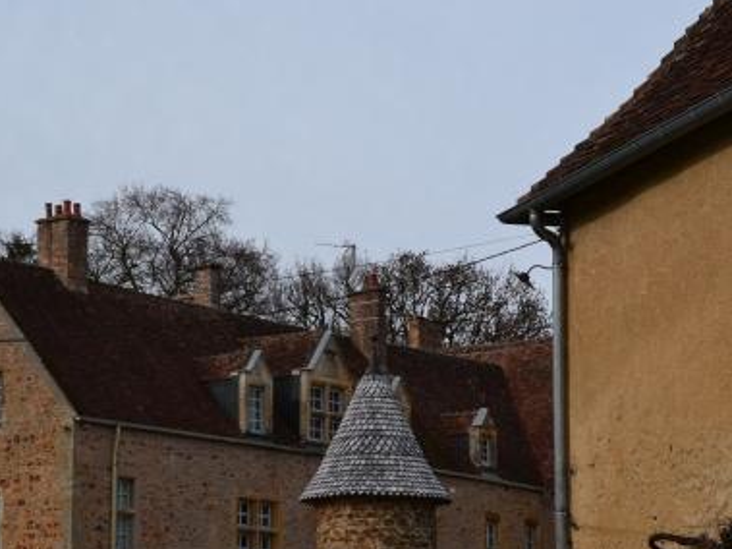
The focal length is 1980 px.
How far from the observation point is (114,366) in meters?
33.1

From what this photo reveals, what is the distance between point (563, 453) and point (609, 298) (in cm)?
129

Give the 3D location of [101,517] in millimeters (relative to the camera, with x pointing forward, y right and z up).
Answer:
(31101, -4170, -3822)

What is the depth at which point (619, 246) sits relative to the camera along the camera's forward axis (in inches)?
564

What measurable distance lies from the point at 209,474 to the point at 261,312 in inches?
635

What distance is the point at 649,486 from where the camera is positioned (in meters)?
13.7

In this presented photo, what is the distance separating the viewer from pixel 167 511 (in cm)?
3237

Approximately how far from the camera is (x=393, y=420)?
27056 millimetres

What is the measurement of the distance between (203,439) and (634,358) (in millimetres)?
19944

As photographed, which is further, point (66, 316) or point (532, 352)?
point (532, 352)

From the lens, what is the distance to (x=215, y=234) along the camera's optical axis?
4987cm

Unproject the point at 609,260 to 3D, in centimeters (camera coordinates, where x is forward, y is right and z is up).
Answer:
(1445, 177, 11)

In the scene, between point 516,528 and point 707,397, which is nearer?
point 707,397

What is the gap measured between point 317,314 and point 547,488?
1148 centimetres

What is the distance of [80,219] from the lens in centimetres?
3485

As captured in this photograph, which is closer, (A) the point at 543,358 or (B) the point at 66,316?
(B) the point at 66,316

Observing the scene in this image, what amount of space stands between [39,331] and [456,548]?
9.23 meters

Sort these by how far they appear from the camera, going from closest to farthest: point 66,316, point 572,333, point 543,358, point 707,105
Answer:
point 707,105 < point 572,333 < point 66,316 < point 543,358

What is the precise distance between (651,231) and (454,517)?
2346 centimetres

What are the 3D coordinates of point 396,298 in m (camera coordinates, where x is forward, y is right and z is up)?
(48.49, 0.75, -0.59)

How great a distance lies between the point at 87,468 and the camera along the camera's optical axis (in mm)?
31049

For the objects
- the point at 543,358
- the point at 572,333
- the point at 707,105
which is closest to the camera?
the point at 707,105

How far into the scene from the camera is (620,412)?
14179 millimetres
